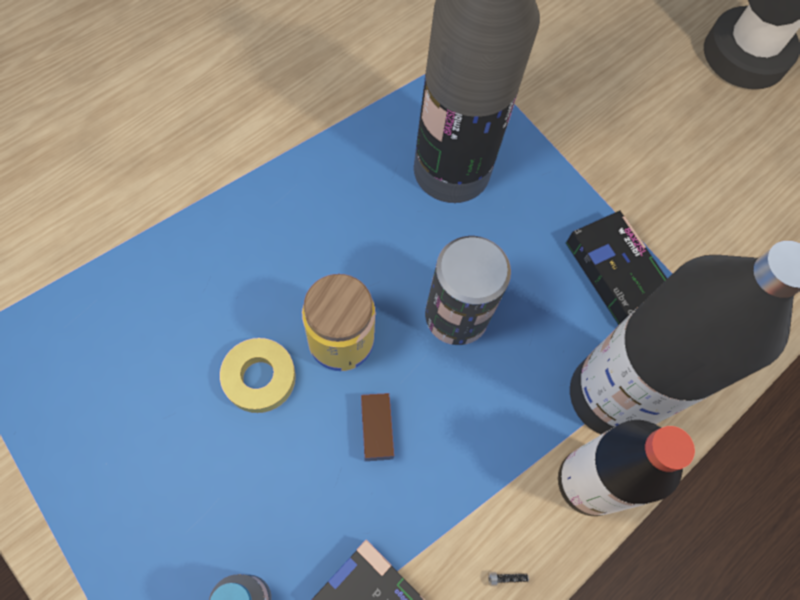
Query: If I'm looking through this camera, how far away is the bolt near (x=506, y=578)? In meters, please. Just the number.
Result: 0.612
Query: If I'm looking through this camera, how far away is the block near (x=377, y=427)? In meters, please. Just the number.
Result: 0.644
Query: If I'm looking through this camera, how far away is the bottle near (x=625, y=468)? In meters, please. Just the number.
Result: 0.514
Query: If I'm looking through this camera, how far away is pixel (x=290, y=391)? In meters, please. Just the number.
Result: 0.667
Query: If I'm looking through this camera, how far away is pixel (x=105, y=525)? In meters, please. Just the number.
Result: 0.619
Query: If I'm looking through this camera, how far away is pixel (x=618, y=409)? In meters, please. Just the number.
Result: 0.599
